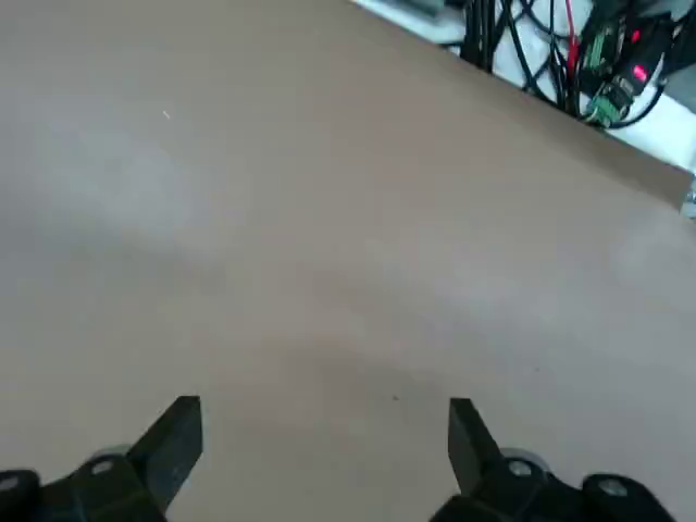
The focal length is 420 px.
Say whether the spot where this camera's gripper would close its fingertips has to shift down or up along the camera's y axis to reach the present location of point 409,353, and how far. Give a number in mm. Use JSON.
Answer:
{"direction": "down", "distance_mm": 28}

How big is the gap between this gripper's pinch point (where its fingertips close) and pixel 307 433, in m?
0.237

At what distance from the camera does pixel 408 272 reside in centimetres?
37.6

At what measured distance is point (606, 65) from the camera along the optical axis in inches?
15.17

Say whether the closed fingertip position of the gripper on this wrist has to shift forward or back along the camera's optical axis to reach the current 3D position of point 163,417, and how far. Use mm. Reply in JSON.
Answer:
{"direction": "back", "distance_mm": 34}

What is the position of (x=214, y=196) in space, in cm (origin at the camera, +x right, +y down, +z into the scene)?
(-11.2, -5.9, 34.9)

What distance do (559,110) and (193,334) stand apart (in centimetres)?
38.8

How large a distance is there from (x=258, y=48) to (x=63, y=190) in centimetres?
19.4

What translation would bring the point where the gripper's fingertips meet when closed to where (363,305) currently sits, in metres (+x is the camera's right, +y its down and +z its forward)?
(0.020, -0.017, 0.215)

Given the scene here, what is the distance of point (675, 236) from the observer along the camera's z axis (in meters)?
0.411

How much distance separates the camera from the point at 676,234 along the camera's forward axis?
0.411 meters

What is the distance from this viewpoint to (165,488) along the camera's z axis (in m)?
0.115

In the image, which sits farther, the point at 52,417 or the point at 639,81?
the point at 639,81

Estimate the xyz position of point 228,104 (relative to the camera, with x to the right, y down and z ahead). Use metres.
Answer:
(-0.100, -0.134, 0.346)

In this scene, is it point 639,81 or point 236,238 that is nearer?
point 236,238

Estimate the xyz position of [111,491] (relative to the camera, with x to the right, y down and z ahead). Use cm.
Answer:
(-4.9, 4.6, 8.6)

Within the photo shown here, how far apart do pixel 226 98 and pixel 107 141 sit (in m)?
0.101

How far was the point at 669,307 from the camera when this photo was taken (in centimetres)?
41.5

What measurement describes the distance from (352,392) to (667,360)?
31.8cm

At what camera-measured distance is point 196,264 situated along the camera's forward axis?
349 millimetres

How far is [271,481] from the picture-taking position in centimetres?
36.8

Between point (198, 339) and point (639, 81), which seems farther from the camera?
point (639, 81)

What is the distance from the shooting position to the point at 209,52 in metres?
0.342

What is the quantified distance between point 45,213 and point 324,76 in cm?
25.1

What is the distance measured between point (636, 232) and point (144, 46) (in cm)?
47.0
